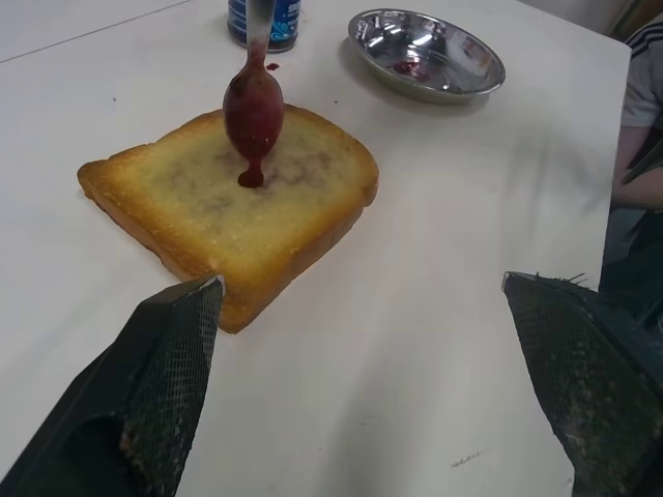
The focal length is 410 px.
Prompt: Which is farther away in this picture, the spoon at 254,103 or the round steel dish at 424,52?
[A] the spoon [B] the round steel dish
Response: [B]

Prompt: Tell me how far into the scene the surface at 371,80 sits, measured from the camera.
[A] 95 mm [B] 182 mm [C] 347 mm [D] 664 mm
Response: [C]

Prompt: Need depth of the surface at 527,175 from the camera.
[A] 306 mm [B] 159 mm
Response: [A]

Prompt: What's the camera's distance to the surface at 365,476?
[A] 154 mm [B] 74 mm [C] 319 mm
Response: [A]

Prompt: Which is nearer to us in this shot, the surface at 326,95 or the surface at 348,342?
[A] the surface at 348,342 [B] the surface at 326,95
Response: [A]

